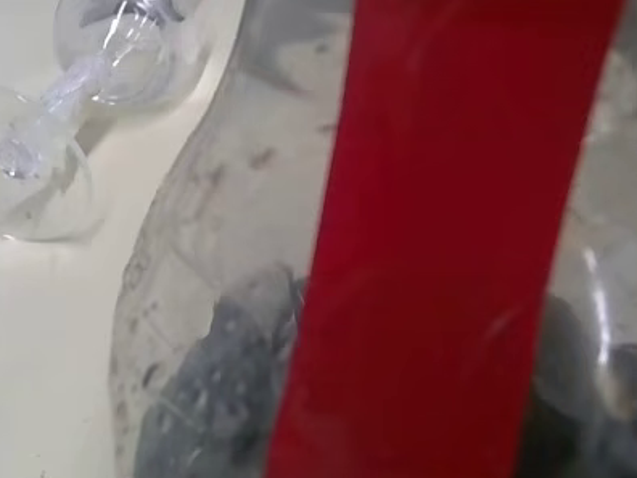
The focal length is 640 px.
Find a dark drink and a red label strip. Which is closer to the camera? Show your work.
Dark drink: pixel (613, 477), depth ≈ 7.6 cm
Red label strip: pixel (436, 267), depth ≈ 10.3 cm
Depths: 7.6 < 10.3
Answer: dark drink
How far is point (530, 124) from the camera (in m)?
0.110
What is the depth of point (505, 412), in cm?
8.9
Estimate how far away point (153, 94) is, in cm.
33.9
